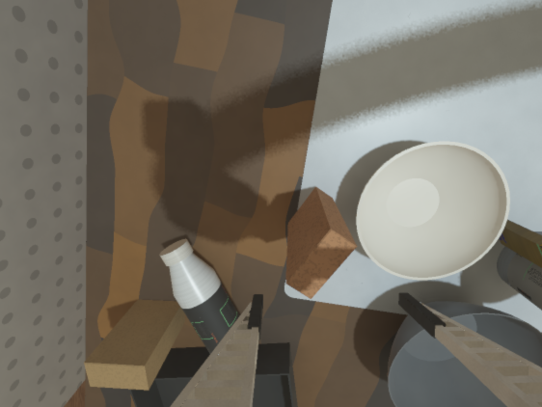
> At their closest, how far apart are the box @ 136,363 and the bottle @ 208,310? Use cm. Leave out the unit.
1.8
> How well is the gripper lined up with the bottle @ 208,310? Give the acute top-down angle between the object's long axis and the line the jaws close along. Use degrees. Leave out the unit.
67
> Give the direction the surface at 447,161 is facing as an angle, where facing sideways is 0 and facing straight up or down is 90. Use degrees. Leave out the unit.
48
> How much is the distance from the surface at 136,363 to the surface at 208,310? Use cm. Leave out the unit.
7.4
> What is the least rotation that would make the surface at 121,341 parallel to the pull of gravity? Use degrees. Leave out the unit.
0
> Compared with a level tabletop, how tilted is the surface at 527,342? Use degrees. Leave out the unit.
63
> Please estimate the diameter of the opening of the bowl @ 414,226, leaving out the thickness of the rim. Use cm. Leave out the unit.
12.4
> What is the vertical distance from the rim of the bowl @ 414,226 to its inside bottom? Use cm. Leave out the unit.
3.7
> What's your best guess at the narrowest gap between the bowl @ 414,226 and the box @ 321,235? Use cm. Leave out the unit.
1.6
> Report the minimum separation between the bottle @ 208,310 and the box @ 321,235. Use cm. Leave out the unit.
9.4
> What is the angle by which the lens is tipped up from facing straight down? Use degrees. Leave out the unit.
18
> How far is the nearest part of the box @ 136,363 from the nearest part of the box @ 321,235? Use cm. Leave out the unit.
16.4
